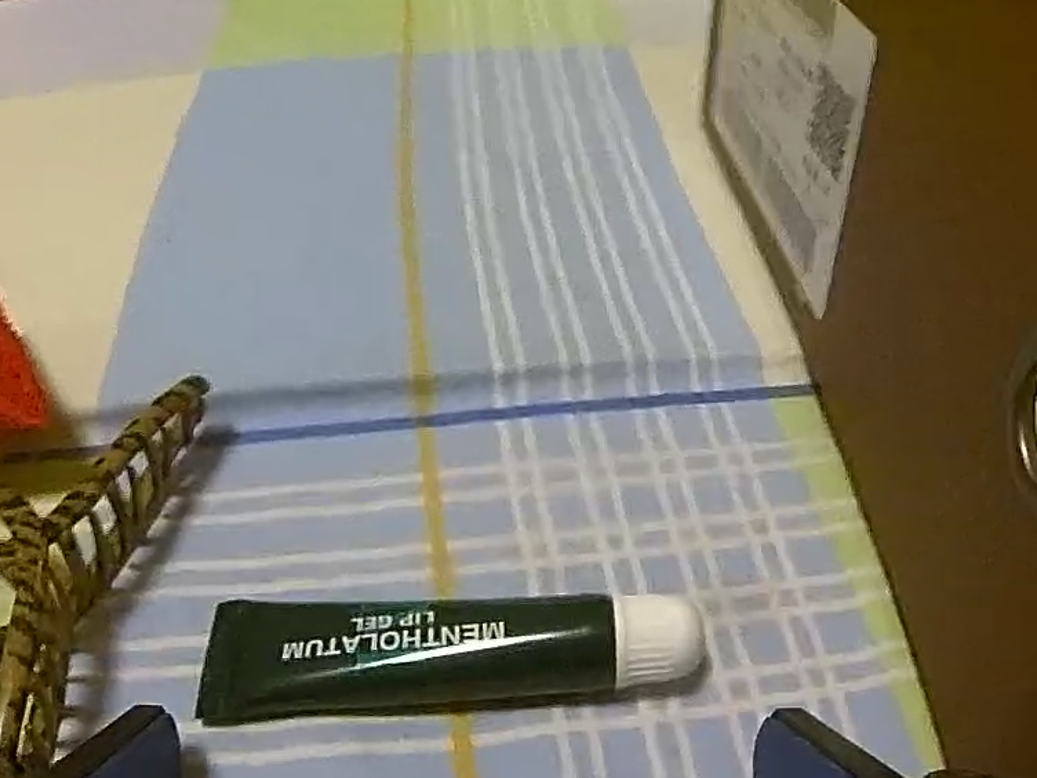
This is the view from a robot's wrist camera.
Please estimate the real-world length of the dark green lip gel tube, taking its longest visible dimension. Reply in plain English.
Around 81 mm, longest side.
